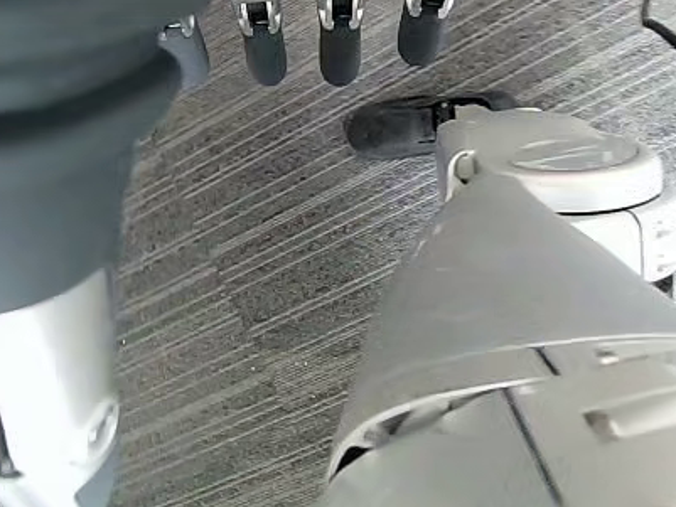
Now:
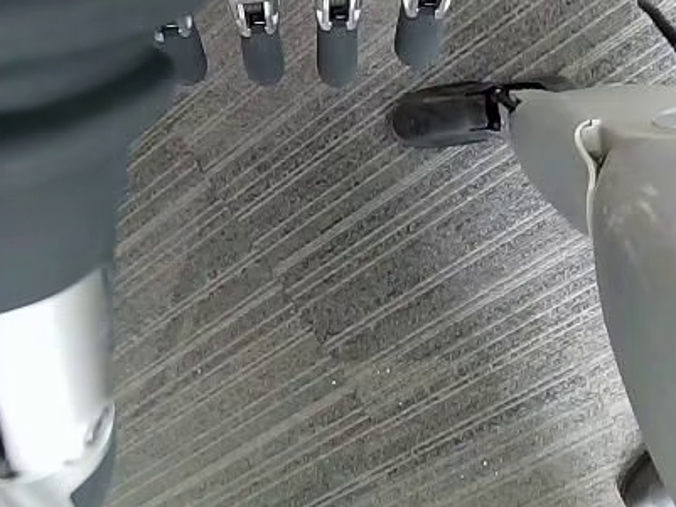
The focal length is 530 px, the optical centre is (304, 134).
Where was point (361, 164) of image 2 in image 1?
[309, 160]
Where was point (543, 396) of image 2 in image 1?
hidden
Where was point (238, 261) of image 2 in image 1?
[177, 239]
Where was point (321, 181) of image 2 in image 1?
[269, 171]
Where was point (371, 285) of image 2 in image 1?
[302, 279]
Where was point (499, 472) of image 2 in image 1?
hidden
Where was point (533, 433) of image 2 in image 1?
hidden
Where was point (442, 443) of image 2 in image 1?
hidden
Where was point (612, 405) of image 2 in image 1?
hidden
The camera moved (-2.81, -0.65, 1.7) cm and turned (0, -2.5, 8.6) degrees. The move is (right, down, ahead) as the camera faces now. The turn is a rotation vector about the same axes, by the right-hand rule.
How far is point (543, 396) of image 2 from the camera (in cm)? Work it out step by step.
In image 1: hidden, so can't triangulate
Estimated depth ≈ 62.1 cm
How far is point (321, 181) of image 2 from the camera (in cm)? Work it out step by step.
In image 1: (269, 171)
Lens distortion: small
With the camera's turn undone = (269, 171) rotated by (0, 2.5, -8.6) degrees = (298, 174)
Parallax in x = 298 - 321 = -23 px
Pixels from centre = 298 - 304 = -6 px
Depth = (focal length · move right - pixels from centre · move ahead) / parallax = (530 · (-2.81) - (-6) · 1.7) / (-23) = (-1489.3 - (-10.2)) / (-23) = -1479.1 / (-23) = 64.3 cm
